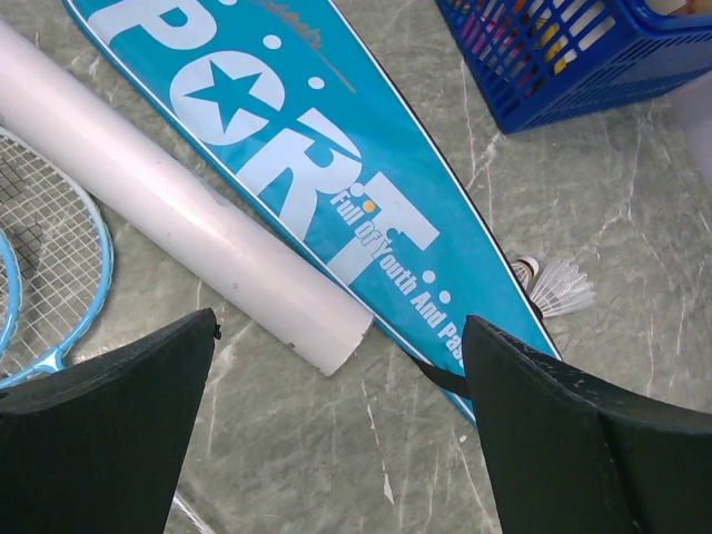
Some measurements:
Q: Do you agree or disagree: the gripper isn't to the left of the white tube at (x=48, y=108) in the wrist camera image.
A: Agree
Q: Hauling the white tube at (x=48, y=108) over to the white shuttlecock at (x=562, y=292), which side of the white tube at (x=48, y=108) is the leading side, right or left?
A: Right
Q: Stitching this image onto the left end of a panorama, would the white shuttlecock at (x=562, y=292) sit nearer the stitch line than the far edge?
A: Yes
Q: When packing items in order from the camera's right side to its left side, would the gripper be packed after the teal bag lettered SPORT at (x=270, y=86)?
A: No
